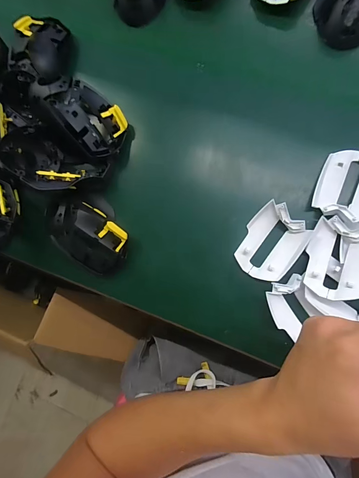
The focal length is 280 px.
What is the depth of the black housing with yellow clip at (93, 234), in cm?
33.0
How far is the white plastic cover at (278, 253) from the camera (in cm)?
30.9
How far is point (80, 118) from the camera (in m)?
0.31
